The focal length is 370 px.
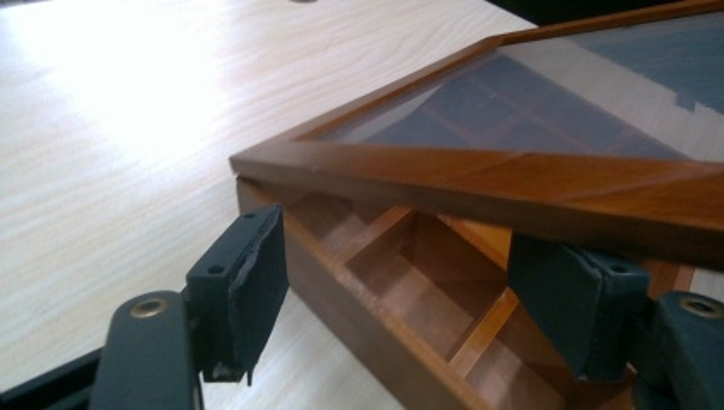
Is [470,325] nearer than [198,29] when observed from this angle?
Yes

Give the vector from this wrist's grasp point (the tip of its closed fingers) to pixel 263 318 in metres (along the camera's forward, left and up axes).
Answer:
(-0.028, 0.032, -0.019)

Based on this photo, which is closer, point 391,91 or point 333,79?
point 391,91

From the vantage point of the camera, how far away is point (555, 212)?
74 millimetres

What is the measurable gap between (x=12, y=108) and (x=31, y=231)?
11.4cm

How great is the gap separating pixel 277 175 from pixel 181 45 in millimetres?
255

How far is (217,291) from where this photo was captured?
2.74 inches

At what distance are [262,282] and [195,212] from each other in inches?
6.38

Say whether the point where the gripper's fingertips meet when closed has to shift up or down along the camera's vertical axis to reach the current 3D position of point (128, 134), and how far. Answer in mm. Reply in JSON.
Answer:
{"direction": "up", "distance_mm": 57}

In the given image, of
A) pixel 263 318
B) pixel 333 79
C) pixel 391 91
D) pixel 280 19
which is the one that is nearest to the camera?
pixel 263 318

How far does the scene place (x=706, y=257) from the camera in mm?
60

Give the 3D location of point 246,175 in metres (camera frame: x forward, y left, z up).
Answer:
(0.176, 0.055, 0.014)

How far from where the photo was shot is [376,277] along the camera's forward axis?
21.5cm

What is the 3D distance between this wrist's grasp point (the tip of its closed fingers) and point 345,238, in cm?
11.5

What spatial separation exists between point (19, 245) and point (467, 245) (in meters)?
0.232

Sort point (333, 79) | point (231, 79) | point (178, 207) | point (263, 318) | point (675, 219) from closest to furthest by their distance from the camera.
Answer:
point (675, 219), point (263, 318), point (178, 207), point (231, 79), point (333, 79)

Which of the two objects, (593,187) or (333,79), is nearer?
(593,187)

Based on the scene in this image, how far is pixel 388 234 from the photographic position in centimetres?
18.7

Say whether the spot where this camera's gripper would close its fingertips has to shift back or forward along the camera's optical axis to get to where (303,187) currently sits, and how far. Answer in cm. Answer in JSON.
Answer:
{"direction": "forward", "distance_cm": 3.3}

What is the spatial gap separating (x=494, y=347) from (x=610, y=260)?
0.151 meters

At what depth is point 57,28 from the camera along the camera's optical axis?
1.047 feet

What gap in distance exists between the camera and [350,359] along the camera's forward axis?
0.186m

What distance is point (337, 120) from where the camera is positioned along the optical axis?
0.721ft

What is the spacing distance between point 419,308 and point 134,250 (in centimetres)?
16.1

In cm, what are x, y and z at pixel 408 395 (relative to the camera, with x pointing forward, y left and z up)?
(16.2, -2.0, -8.4)

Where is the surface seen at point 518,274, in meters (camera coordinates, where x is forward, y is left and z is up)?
(0.094, -0.039, -0.017)

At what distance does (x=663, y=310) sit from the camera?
0.199ft
